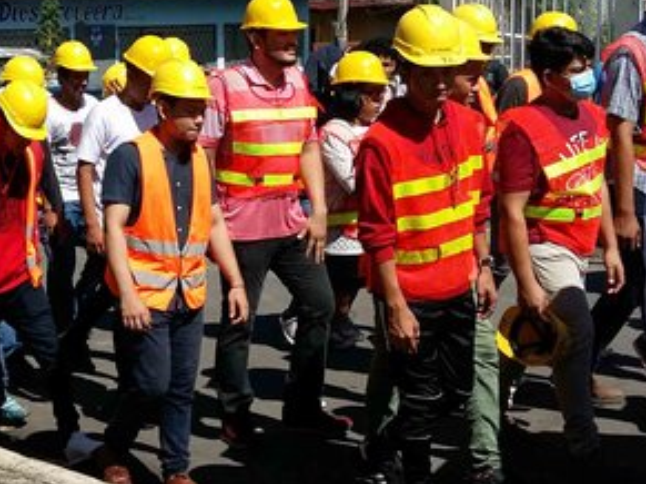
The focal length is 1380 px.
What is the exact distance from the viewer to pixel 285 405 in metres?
6.45

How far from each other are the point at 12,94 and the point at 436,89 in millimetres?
2120

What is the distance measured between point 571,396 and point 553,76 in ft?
4.08

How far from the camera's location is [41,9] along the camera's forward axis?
112 feet

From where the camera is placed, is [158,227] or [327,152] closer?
[158,227]

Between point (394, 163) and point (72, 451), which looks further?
point (72, 451)

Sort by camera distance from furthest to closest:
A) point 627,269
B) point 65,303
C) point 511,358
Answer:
point 65,303 → point 627,269 → point 511,358

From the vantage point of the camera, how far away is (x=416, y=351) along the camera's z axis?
15.4 feet

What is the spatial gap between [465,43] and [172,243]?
1403mm

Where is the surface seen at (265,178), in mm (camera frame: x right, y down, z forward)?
(-261, -286, 6240)

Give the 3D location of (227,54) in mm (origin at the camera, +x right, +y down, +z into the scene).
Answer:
(-2691, -5303, 38824)

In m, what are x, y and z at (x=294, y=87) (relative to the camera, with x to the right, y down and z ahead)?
(-0.13, -0.72, 6.40)

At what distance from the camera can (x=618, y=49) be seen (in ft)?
19.3

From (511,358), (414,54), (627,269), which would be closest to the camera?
(414,54)

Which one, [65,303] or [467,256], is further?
[65,303]

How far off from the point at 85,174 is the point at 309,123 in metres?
1.34

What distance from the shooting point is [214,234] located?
5605 millimetres

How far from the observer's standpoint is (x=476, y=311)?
4.98 meters

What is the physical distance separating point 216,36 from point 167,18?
1738mm

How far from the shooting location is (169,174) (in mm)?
5347

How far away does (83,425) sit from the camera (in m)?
6.75

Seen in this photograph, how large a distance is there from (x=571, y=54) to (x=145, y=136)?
1.65m

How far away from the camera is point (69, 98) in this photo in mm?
8277
